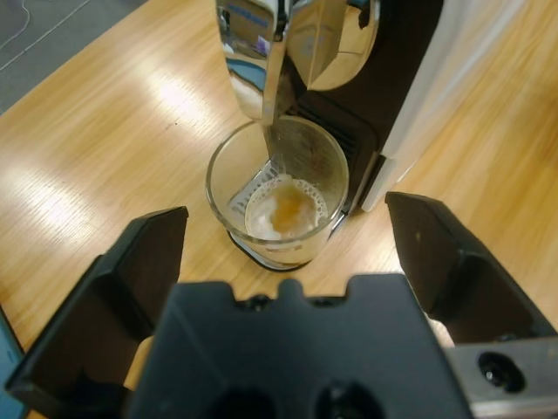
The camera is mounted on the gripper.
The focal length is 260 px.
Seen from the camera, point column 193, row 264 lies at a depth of 0.229 m.
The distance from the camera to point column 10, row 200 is 0.266 m.
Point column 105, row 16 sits 1.494 m from the camera.
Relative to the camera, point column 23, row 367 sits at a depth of 0.050 m.
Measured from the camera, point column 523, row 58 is 0.280 m away.
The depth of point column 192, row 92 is 0.296 m.
